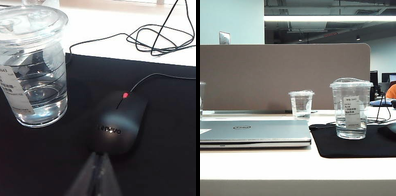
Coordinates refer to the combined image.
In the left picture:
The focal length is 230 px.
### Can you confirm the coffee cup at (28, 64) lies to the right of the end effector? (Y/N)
N.

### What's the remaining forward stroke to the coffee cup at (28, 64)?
Around 14 cm.

